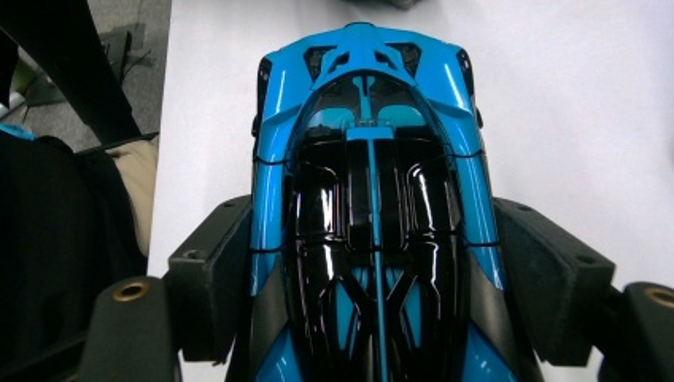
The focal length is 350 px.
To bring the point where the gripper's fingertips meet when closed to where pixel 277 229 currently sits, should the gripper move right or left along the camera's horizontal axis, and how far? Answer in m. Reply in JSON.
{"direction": "left", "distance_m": 0.022}

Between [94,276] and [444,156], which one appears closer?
[444,156]

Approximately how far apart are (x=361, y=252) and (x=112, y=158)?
343 mm

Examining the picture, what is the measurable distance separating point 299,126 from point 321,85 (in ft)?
0.043

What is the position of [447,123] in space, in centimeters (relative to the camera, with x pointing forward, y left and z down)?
(8.4, -2.7, -1.6)

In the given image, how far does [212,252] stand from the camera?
6.2cm

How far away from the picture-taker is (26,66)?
1130 mm

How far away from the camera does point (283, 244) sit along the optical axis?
76mm

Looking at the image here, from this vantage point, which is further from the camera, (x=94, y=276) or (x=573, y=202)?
(x=94, y=276)

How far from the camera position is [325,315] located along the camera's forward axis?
0.069m

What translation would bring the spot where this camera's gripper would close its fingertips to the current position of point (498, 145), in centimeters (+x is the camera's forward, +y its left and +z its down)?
(8.3, -8.3, -3.2)

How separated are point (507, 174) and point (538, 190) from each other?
0.017 metres

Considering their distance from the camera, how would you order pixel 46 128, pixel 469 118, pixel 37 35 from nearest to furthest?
pixel 469 118
pixel 37 35
pixel 46 128

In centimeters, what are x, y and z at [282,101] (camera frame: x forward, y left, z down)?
(8.8, 1.4, -2.3)

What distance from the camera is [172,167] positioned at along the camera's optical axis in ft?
0.653

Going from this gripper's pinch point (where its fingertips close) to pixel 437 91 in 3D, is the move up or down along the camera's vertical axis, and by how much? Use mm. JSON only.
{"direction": "up", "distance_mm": 32}

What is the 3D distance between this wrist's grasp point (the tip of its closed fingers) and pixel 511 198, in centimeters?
10.7

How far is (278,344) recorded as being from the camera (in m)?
0.067

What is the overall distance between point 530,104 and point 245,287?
0.203 meters

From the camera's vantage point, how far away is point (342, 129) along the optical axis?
0.082m

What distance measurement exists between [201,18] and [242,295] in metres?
0.250

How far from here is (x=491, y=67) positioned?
22.2 cm

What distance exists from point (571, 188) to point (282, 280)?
175 millimetres

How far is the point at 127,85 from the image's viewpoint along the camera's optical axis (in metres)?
1.171

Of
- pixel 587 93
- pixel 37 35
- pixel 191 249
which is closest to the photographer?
pixel 191 249

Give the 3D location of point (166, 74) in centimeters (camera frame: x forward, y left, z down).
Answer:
(23.3, 11.5, -7.9)

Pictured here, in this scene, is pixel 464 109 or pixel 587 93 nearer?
pixel 464 109
